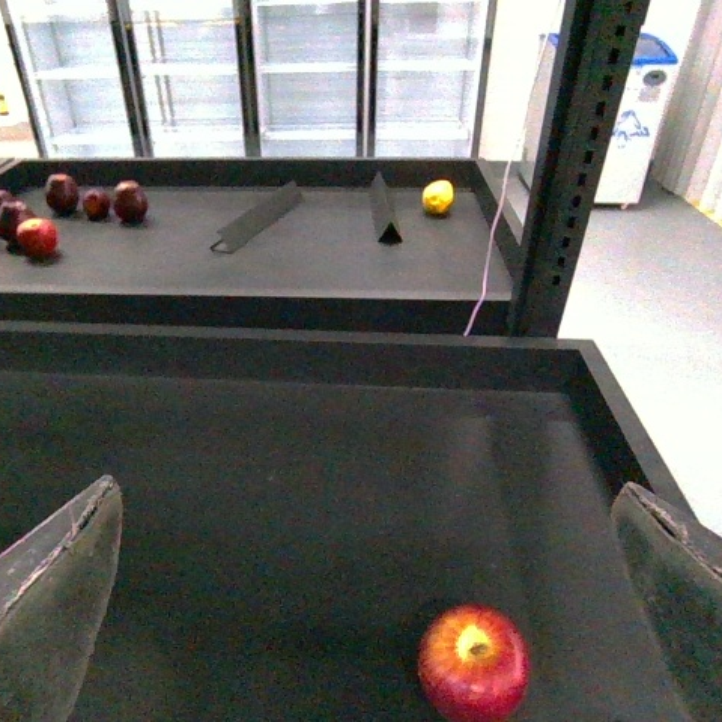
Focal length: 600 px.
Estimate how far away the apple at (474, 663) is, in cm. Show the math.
Real size ~ 7.7 cm
Edge pixels: (418, 663), (528, 663)
Size in the image = 528 - 418 = 110 px
Depth = focal length * real size / size in the image = 600 * 7.7 / 110 = 42.0 cm
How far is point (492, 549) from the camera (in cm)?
58.3
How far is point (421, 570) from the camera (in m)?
0.561
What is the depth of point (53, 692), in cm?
8.0
